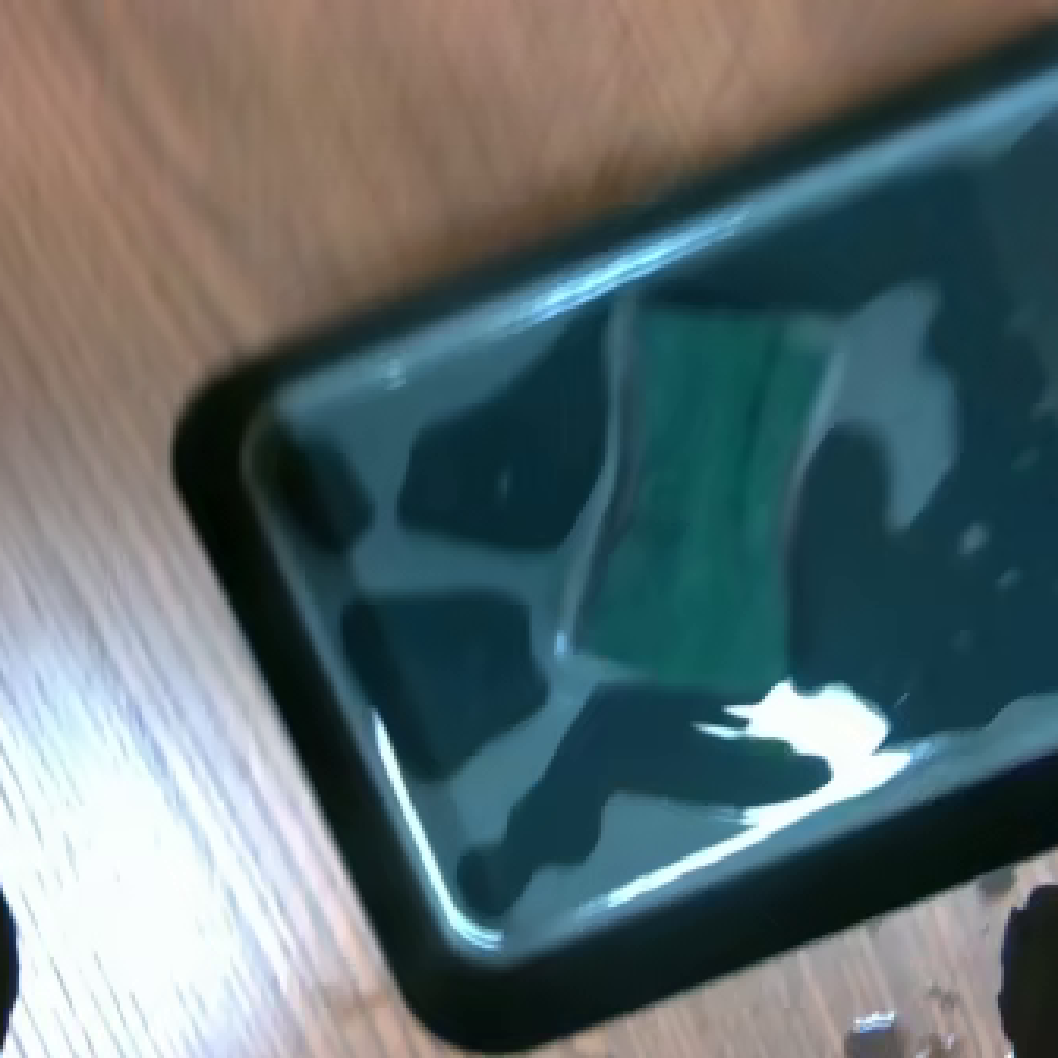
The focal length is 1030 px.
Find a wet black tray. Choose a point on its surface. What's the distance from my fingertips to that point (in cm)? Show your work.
Where the fingertips would meet: at (500, 931), depth ≈ 9.5 cm
Wet black tray: at (804, 549), depth ≈ 27.7 cm
Ahead = object depth - fingertip depth = 27.7 - 9.5 = 18.2 cm
Right of the fingertips ≈ 8.0 cm
Down from the fingertips ≈ -3.9 cm
Total distance = √(ahead² + right² + down²) = √(18.2² + 8.0² + (-3.9)²) = 20.3 cm
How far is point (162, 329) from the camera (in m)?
0.28
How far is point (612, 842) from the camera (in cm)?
28.7
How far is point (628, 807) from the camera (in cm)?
28.6
